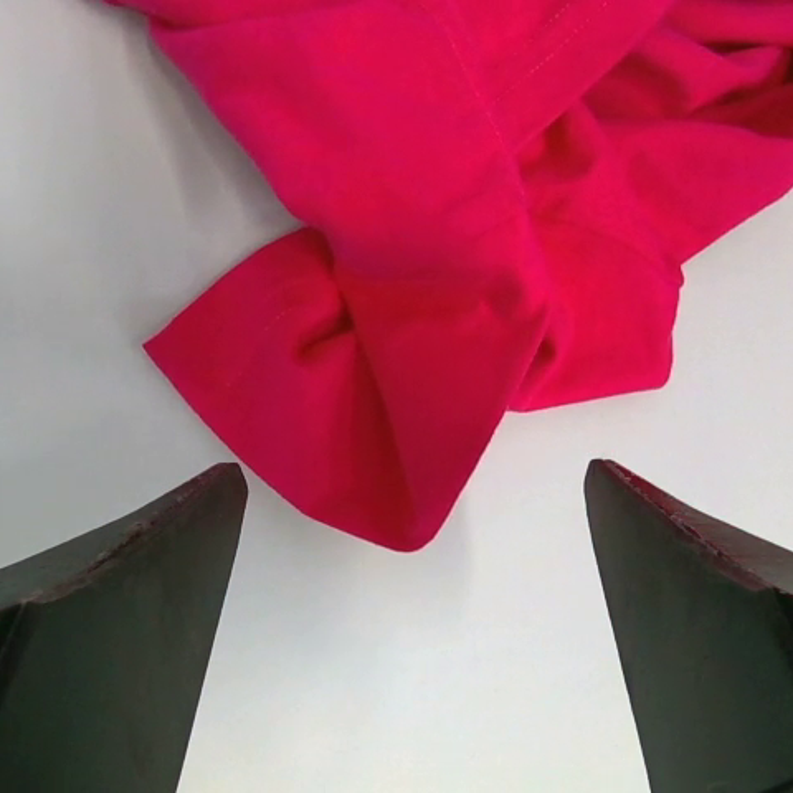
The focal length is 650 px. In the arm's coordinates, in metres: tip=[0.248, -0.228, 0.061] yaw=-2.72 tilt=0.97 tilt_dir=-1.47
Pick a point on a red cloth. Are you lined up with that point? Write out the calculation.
Red cloth: at (506, 172)
Going straight down, the gripper lands at: (357, 466)
Error right in the picture: about 0.028 m
Error up in the picture: about 0.075 m
Picture right, in the arm's axes = (cos(yaw), sin(yaw)) = (cos(-2.72), sin(-2.72)) = (-0.912, -0.409)
Picture up, in the arm's axes = (-sin(yaw), cos(yaw)) = (0.409, -0.912)
Move = error right * picture right + error up * picture up = 0.028 * (-0.912, -0.409) + 0.075 * (0.409, -0.912) = (0.005, -0.080) m
Goal = tip + move = (0.248, -0.228) + (0.005, -0.080) = (0.253, -0.308) m
Distance to move = sqrt(0.005^2 + (-0.080)^2) = 0.080 m
Lined up (within 0.02 m)? 0.080 >= 0.02, so no
